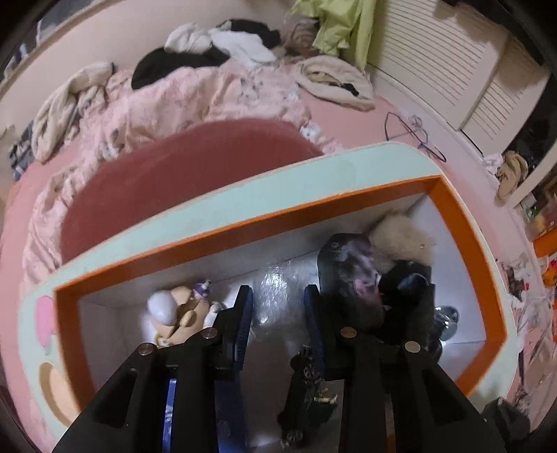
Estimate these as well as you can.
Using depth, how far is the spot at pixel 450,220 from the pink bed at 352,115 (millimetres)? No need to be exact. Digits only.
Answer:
599
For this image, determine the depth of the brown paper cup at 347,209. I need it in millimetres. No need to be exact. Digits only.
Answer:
no brown paper cup in this image
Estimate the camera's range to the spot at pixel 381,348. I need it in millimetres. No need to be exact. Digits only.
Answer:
69
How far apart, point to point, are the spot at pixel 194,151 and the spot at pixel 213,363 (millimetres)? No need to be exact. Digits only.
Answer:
196
